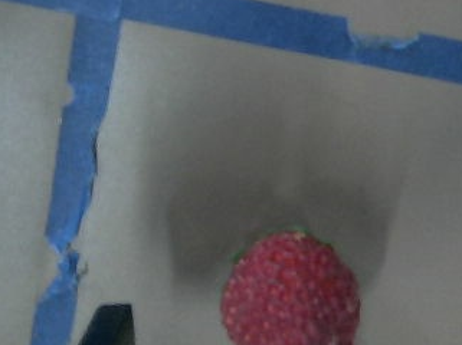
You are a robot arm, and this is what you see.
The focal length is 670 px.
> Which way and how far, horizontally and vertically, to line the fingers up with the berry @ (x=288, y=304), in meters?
Shift it 0.007 m to the left and 0.015 m up.
